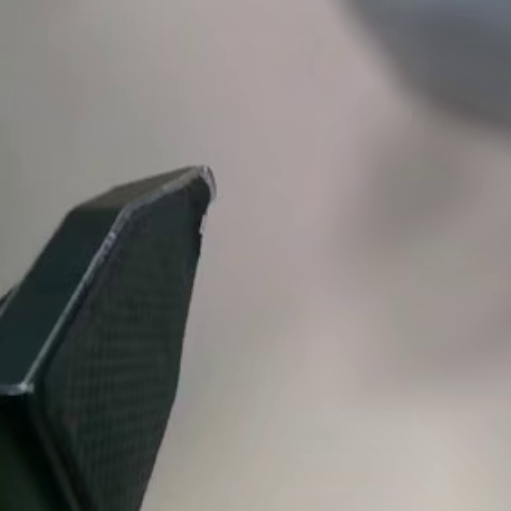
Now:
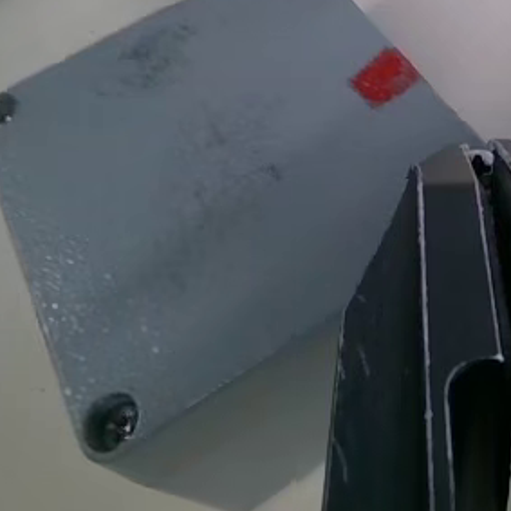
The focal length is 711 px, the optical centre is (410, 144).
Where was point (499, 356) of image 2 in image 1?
on the gripper
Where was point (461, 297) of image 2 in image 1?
on the gripper
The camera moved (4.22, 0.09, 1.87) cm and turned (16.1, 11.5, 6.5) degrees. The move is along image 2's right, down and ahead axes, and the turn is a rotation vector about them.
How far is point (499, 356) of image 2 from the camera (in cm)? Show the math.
Same point in image 1: it moves with the camera, so can't triangulate
Estimated depth ≈ 5.9 cm
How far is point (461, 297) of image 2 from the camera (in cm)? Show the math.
Same point in image 1: it moves with the camera, so can't triangulate
Estimated depth ≈ 6.4 cm
